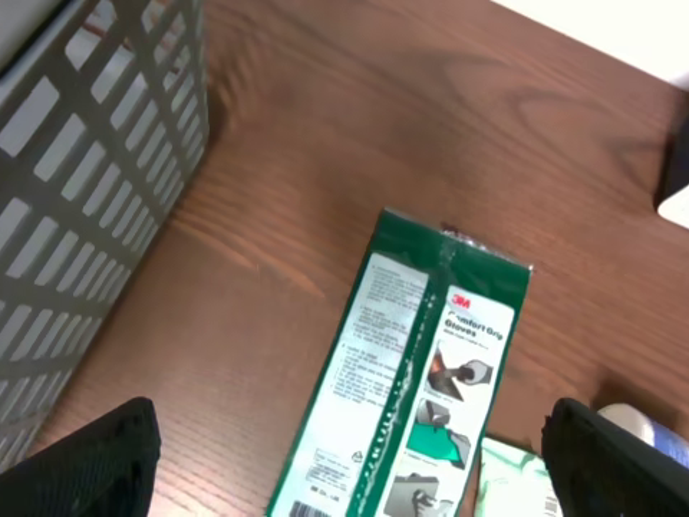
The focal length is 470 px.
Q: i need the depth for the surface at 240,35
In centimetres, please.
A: 42.9 cm
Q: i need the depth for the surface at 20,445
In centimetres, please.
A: 28.5 cm
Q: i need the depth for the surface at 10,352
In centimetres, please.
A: 21.1 cm
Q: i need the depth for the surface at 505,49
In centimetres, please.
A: 46.4 cm
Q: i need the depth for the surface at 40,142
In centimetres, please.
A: 15.7 cm
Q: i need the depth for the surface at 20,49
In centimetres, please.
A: 12.4 cm
